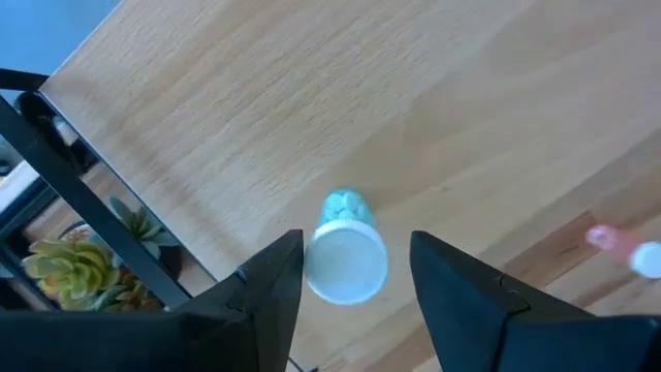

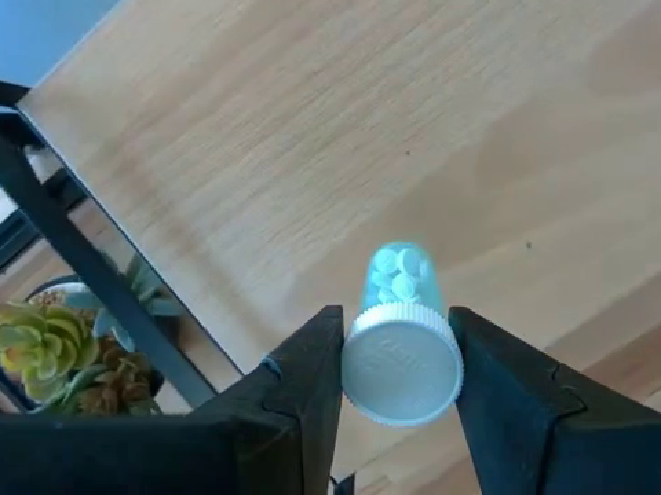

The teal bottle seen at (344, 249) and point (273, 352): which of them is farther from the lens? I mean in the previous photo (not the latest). the teal bottle seen at (344, 249)
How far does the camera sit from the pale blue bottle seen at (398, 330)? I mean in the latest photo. around 0.087 m
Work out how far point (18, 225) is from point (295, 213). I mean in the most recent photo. around 0.261 m
